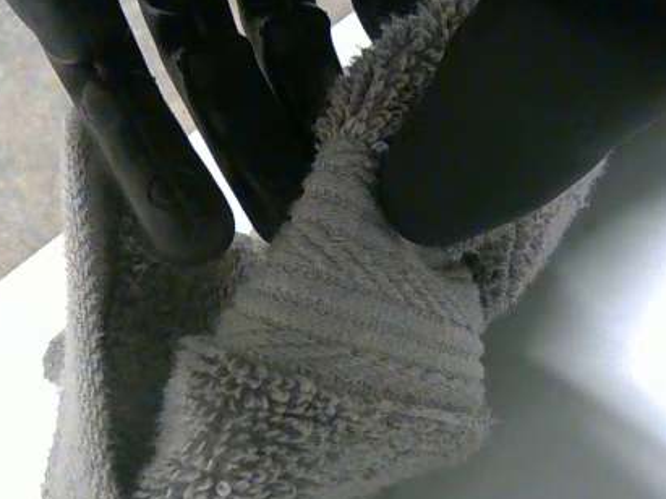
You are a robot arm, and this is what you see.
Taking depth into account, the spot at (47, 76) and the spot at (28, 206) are 14 centimeters apart.
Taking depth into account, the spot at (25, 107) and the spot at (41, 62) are 5 centimeters apart.
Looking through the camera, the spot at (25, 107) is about 68 centimeters away.
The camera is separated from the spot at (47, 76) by 68 centimeters.
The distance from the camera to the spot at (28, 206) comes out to 71 centimeters.
